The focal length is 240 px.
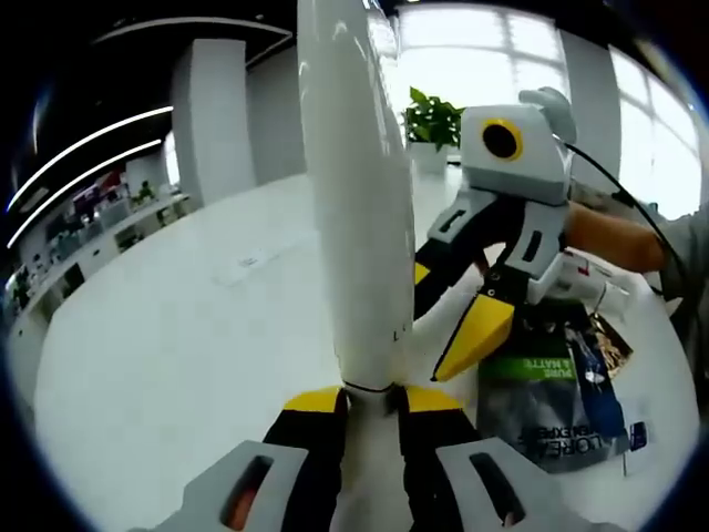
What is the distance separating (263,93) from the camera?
2431mm

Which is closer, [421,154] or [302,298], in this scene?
[302,298]

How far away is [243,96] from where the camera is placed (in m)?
1.852

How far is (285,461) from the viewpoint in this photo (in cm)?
5.1

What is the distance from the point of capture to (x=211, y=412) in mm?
106

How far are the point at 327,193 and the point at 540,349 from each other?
0.555 ft

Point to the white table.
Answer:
(166, 355)

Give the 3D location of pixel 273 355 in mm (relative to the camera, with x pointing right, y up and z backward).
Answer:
(-65, -53, -149)

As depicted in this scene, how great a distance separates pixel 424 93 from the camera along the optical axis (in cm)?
74.4

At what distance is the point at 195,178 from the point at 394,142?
2770 mm

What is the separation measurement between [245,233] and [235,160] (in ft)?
8.409

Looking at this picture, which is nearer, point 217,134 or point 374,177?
point 374,177

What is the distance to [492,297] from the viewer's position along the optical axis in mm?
106

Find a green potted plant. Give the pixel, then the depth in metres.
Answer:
[435,116], 0.722 metres

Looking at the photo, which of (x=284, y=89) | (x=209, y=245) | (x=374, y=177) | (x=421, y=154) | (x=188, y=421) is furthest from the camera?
(x=284, y=89)

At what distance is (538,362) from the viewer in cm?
12.2

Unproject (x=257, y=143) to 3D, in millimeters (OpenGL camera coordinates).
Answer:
(-1714, 2142, -2955)

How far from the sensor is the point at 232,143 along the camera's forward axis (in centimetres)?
202.5

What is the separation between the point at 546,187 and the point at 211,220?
641mm
